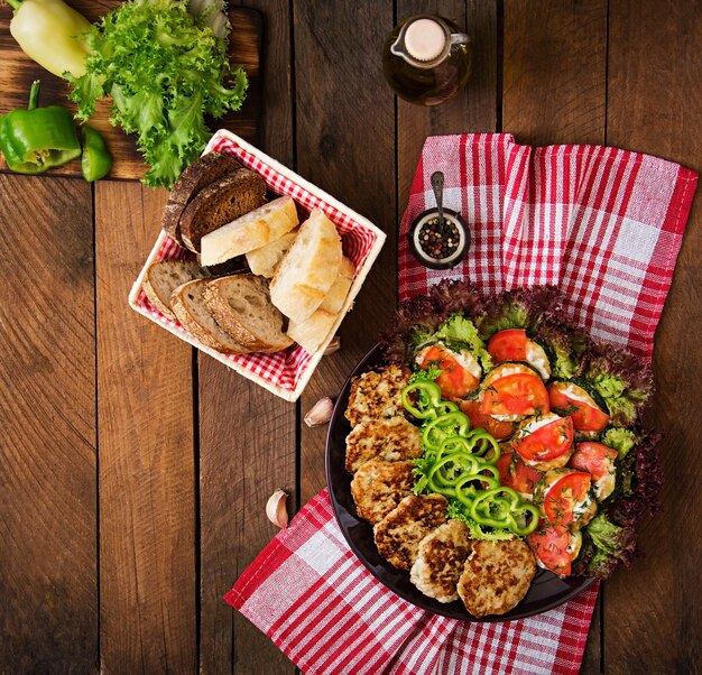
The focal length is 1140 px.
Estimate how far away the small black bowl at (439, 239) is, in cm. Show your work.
Edges: (408, 239), (470, 239)
Actual span: about 6.2 cm
Span in the image = 470 - 408 = 62 px
Depth = focal length * actual span / span in the image = 1140 * 6.2 / 62 = 114.0 cm
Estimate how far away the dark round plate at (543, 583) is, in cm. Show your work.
Edges: (359, 362), (571, 599)
Actual span: about 30.6 cm
Span in the image = sqrt((571 - 359)^2 + (599 - 362)^2) = 318 px
Depth = focal length * actual span / span in the image = 1140 * 30.6 / 318 = 109.7 cm
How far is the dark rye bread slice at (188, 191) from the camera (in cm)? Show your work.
Edges: (225, 153), (165, 231)
Actual span: about 9.2 cm
Span in the image = sqrt((225 - 165)^2 + (231 - 153)^2) = 98 px
Depth = focal length * actual span / span in the image = 1140 * 9.2 / 98 = 107.0 cm
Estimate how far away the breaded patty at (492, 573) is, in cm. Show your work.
Edges: (459, 577), (534, 577)
Actual span: about 7.0 cm
Span in the image = 534 - 459 = 75 px
Depth = focal length * actual span / span in the image = 1140 * 7.0 / 75 = 106.4 cm
